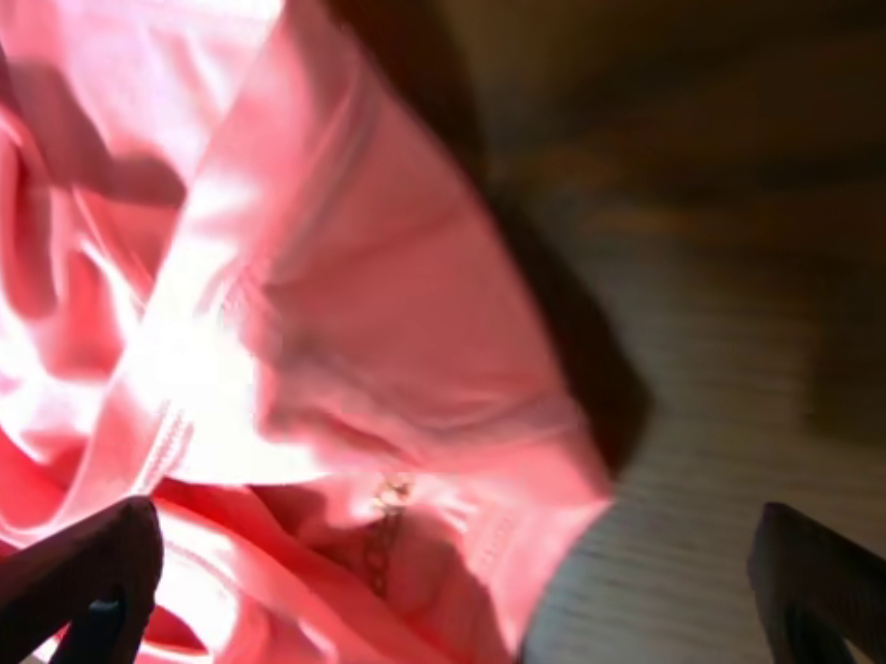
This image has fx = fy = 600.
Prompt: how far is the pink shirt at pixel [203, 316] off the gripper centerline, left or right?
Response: Left: 4.3 cm.

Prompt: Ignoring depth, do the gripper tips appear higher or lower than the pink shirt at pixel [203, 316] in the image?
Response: Lower.

